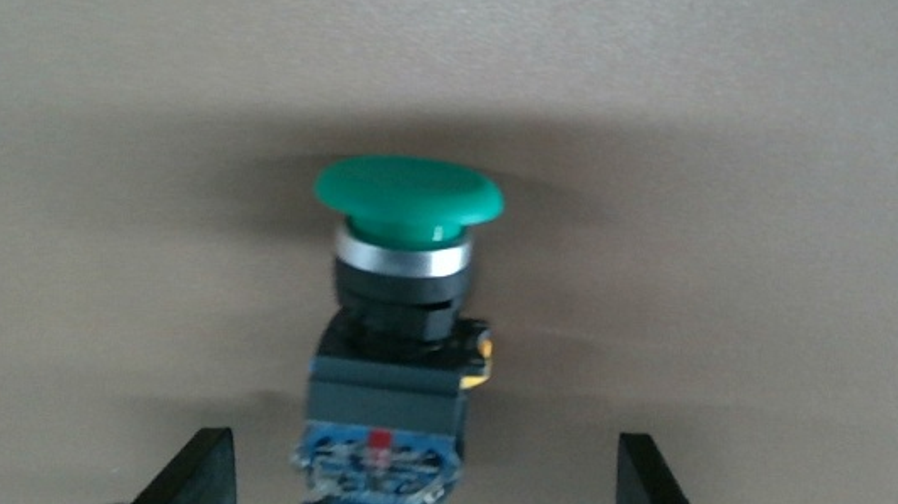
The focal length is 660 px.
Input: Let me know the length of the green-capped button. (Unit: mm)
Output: 38 mm
